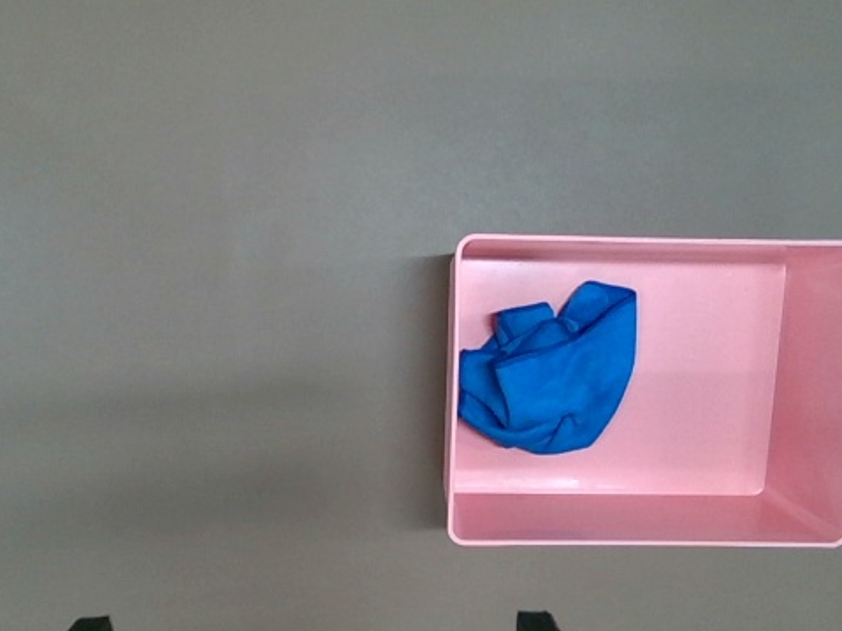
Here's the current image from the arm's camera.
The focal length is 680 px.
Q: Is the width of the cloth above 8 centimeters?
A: yep
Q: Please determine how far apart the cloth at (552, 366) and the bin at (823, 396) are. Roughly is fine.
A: 22 centimeters
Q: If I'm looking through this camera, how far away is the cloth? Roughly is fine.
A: 58 centimeters
